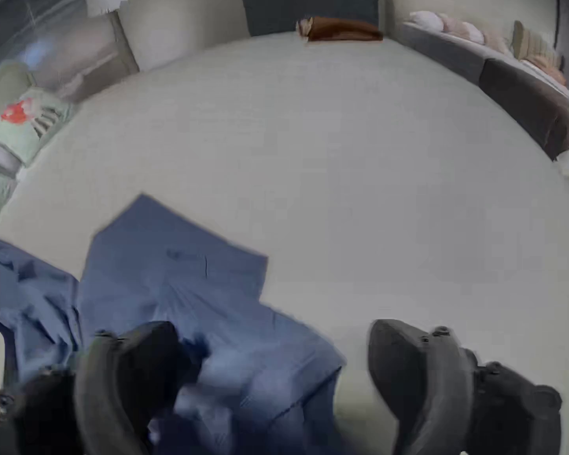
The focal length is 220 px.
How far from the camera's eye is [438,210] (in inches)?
6.47

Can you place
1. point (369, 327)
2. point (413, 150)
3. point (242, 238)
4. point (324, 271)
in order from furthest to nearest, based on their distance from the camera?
point (413, 150) → point (242, 238) → point (324, 271) → point (369, 327)

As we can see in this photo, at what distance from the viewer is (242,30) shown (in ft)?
5.630

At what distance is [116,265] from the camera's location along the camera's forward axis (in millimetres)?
166

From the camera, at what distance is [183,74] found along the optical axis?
1.633 feet

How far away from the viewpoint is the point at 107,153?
0.961 feet

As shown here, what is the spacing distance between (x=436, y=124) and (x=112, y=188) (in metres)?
0.438

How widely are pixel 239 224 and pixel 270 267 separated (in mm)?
46

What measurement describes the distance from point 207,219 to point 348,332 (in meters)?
0.139

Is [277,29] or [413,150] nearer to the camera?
[413,150]

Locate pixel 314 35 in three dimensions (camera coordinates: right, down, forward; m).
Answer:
(0.102, -0.612, 0.539)

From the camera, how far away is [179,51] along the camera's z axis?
5.721 feet

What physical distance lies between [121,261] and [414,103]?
0.420m

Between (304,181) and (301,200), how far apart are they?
22 millimetres

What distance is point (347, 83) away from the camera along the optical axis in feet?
1.032

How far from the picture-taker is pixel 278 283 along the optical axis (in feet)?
0.480

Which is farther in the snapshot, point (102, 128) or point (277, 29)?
point (277, 29)

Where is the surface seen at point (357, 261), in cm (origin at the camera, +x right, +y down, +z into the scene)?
(5.0, 2.4, 14.9)

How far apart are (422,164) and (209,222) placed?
21.3cm

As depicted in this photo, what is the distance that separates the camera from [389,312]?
0.126m

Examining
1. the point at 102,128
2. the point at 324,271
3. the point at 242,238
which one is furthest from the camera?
the point at 102,128

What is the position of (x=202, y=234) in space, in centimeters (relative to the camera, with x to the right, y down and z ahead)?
(-6.7, 0.6, 17.4)

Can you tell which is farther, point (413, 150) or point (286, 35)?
point (286, 35)
